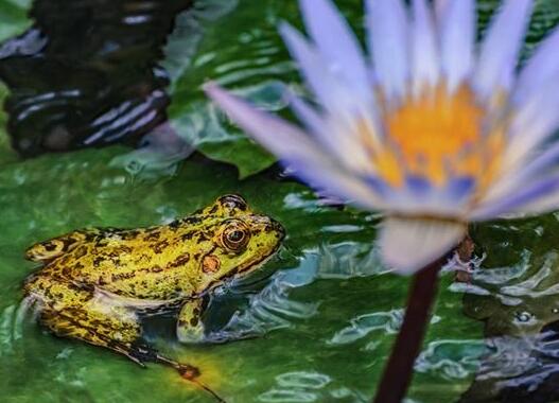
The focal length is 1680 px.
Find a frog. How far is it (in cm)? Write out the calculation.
Position in the image: (146, 275)
Edges: (34, 309), (284, 234)
Apparent size = √((284 - 34)² + (309 - 234)²) = 261 px
Physical size ≈ 7.0 cm
Depth = focal length · physical size / apparent size = 1680 · 7.0 / 261 = 45.1 cm
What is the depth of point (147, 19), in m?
0.564
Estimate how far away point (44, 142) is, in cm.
51.4
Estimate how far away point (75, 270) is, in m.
0.451
